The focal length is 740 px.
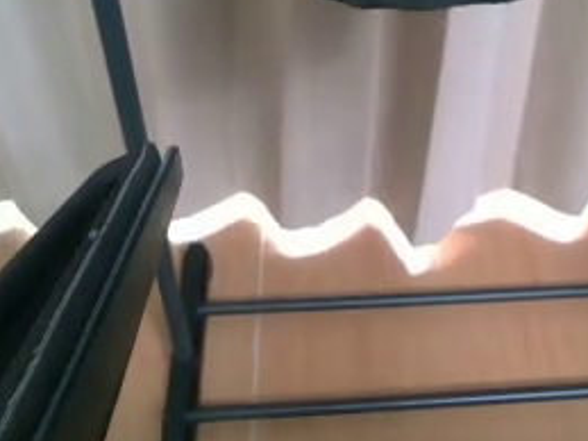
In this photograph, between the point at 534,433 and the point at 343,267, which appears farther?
the point at 343,267

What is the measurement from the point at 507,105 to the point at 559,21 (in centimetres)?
15.8

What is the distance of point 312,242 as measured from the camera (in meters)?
1.220

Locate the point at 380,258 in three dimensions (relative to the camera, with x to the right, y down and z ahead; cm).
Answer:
(14.1, 6.0, 119.4)

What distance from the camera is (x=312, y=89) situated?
3.473 feet

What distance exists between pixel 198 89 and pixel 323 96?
17.9cm

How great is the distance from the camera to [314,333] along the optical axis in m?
1.083

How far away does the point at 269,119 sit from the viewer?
1.107 m

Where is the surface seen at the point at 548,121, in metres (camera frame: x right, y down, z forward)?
(0.391, -0.152, 1.103)

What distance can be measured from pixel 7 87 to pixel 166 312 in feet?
1.261

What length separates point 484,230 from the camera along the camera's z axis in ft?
4.037

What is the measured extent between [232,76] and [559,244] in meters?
0.591

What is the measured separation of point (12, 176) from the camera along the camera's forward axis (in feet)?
3.857

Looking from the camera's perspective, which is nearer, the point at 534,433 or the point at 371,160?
the point at 534,433

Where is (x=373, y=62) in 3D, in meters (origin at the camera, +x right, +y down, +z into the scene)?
(0.115, -0.227, 1.058)

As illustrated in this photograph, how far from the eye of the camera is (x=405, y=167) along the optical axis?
43.92 inches

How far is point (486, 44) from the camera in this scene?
98.7cm

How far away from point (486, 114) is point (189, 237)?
0.516m

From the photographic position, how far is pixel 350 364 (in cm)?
103.6

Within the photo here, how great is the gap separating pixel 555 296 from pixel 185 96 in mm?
626
